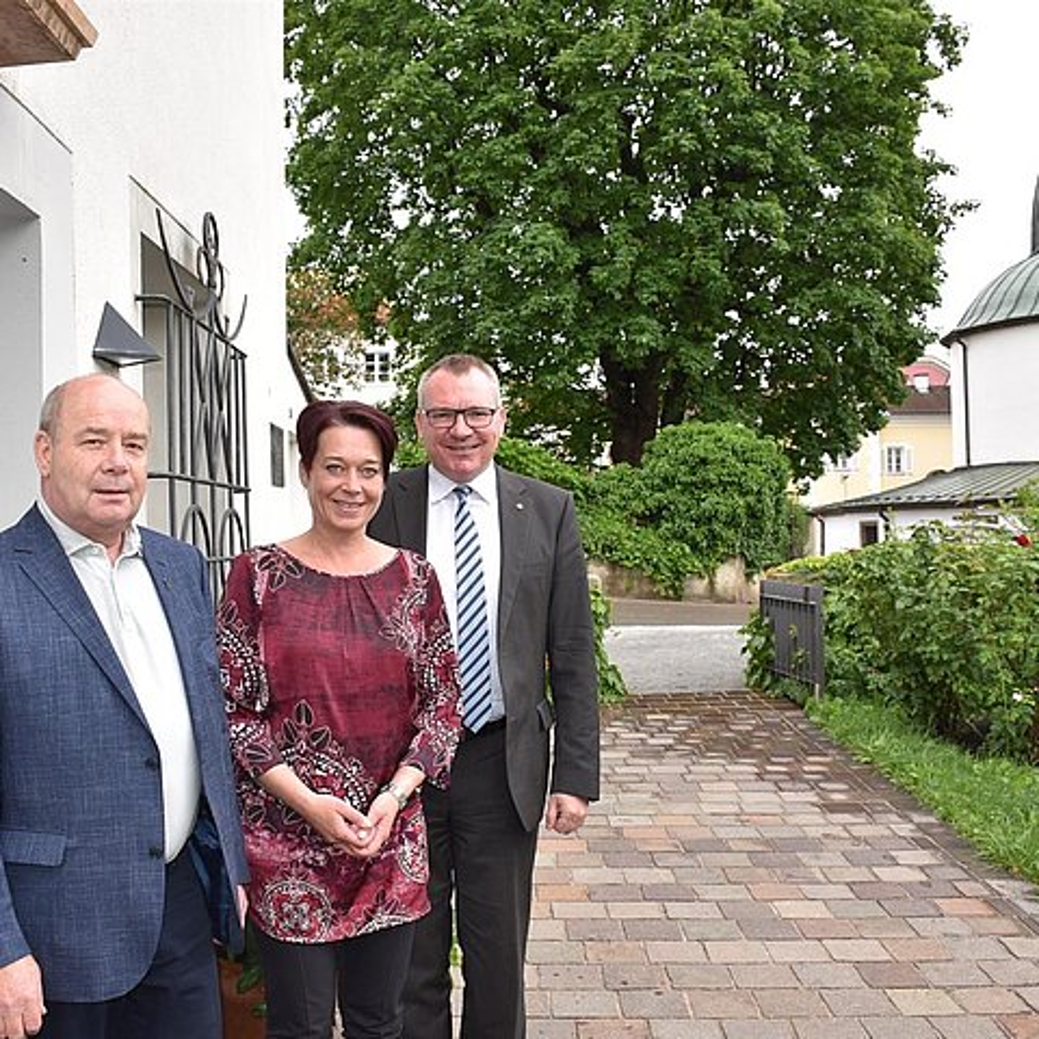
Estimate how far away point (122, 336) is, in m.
4.049
